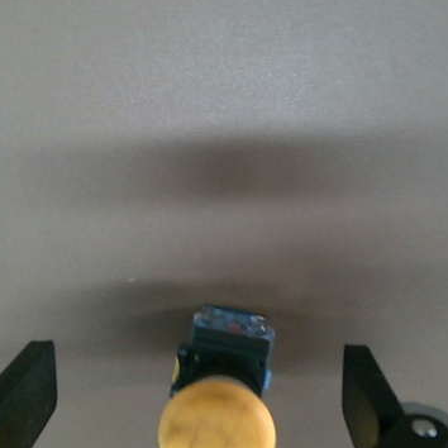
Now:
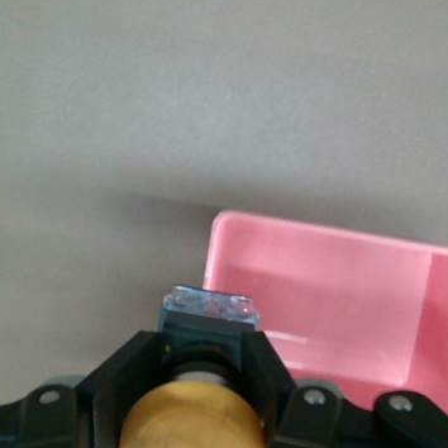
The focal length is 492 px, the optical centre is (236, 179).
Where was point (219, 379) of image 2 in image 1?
moved
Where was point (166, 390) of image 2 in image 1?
moved
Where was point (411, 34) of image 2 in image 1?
out of view
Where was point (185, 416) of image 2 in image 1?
moved
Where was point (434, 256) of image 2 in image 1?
out of view
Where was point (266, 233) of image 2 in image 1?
out of view
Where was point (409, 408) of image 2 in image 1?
on the gripper
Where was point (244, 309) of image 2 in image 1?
moved
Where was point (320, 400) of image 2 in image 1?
on the gripper
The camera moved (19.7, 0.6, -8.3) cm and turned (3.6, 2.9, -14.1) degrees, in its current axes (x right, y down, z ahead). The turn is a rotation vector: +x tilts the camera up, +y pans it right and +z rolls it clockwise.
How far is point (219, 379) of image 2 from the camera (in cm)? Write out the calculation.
In image 1: it moved, so can't triangulate
Depth ≈ 13.6 cm
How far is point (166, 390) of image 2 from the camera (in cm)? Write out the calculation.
In image 1: it moved, so can't triangulate
Depth ≈ 12.9 cm
